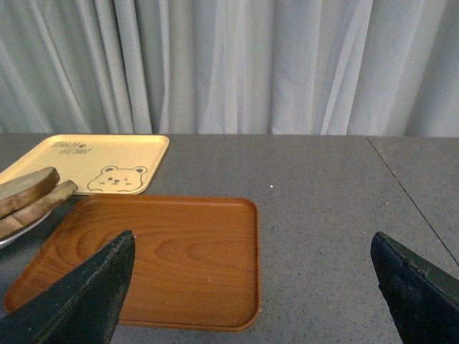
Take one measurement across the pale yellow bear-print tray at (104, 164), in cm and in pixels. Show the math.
Actual span: about 31.6 cm
Edges: (13, 164), (158, 164)
Span in pixels = 158 - 13 = 145 px
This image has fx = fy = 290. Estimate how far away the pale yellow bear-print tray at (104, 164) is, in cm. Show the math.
Distance from the camera = focal length * actual span / span in pixels = 290 * 31.6 / 145 = 63.2 cm
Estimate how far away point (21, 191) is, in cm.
37.2
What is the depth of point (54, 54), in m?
0.636
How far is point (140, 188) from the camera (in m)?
0.528
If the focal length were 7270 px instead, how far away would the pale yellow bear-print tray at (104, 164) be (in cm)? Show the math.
Distance from the camera = focal length * actual span / span in pixels = 7270 * 31.6 / 145 = 1584.4 cm
